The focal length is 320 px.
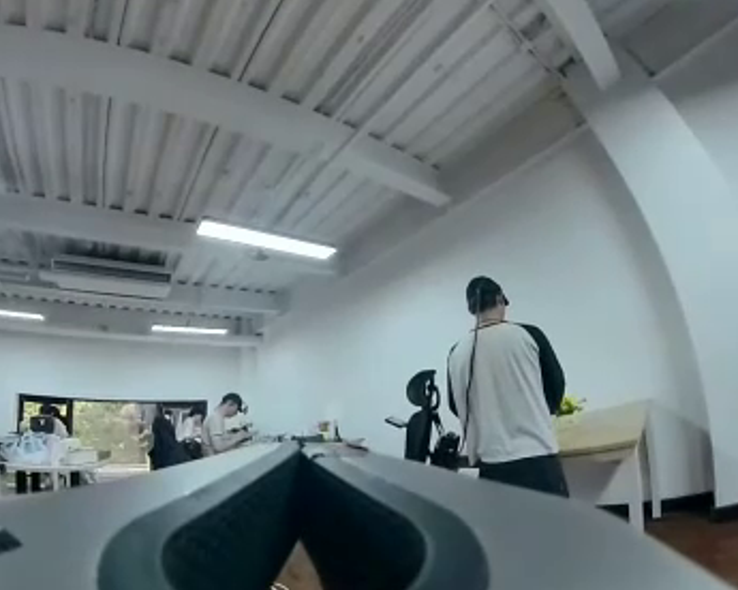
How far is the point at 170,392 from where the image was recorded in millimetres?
3686

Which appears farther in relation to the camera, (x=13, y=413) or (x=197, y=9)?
(x=13, y=413)

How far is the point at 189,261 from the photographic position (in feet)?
10.00

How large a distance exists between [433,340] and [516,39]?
2.07 meters

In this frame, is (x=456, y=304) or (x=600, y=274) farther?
(x=456, y=304)

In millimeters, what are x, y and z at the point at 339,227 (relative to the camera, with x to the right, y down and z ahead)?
(-277, -647, 3067)

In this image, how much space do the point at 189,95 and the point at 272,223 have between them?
1.60m

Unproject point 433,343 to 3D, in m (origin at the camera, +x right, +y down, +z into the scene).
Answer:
(0.498, 0.370, 2.532)

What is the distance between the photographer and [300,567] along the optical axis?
149.6 centimetres

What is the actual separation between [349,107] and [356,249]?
158.4 centimetres

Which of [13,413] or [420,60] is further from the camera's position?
[13,413]

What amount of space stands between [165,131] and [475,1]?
187.3 centimetres

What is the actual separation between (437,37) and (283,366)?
371.2 centimetres

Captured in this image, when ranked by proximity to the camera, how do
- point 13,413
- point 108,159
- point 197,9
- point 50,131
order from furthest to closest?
point 13,413
point 108,159
point 50,131
point 197,9

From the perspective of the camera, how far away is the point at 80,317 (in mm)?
3043

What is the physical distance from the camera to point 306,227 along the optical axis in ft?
9.67

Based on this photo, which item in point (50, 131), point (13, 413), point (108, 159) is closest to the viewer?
point (50, 131)

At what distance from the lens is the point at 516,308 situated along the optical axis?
2.11 metres

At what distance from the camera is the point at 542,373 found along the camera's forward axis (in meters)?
1.10

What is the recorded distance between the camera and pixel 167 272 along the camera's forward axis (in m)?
2.87

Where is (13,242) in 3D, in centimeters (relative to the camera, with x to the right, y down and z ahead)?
(-335.4, -48.9, 195.2)

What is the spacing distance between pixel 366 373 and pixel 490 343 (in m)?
1.96

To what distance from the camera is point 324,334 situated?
11.430 ft
